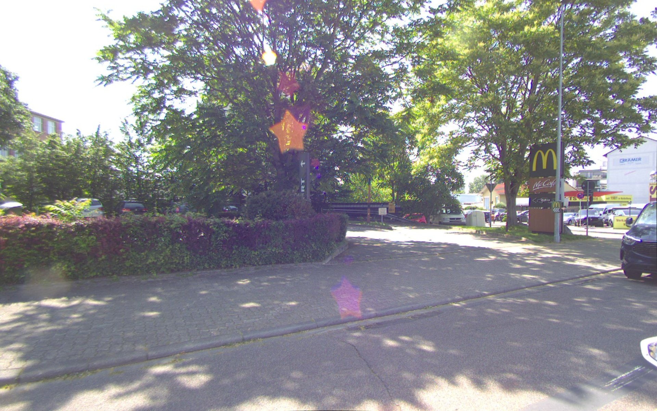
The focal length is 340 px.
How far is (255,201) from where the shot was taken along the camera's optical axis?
340 inches

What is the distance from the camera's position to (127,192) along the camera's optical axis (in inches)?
1059

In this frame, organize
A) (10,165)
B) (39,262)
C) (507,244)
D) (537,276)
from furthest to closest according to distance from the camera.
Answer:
(10,165), (507,244), (537,276), (39,262)

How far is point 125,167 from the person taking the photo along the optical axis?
25173mm

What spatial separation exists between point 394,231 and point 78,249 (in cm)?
1470

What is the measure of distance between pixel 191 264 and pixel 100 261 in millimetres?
1560

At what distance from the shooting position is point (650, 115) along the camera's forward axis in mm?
15783

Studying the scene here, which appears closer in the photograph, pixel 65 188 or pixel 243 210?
pixel 243 210

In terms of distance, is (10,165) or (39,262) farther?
(10,165)

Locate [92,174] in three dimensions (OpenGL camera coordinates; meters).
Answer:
(-18.84, 2.56, -26.60)

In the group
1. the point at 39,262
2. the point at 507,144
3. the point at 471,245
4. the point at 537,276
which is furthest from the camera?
the point at 507,144

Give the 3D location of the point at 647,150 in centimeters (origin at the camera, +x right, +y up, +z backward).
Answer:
(6031, 1061, -6425)

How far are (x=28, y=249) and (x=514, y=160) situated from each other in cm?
1881

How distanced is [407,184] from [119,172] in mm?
22287

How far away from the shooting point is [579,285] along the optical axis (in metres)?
7.09

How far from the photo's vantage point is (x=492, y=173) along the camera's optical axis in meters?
18.3

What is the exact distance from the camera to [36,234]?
5567mm

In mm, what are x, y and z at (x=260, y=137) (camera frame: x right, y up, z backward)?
(-2260, 2201, -10884)

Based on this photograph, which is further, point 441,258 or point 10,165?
point 10,165

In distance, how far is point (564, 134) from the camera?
18.4 meters

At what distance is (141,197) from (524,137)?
2656 centimetres

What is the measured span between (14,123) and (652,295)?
23937 mm

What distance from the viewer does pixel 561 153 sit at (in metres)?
17.2
